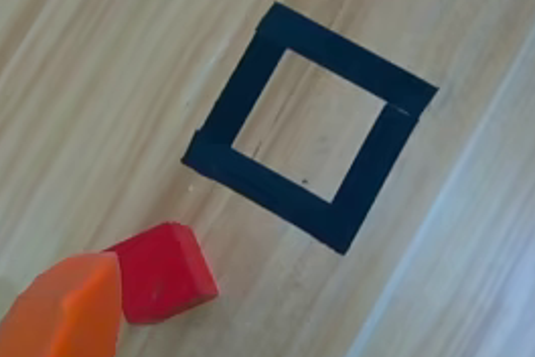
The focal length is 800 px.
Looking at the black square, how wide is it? Around 10.1 centimetres
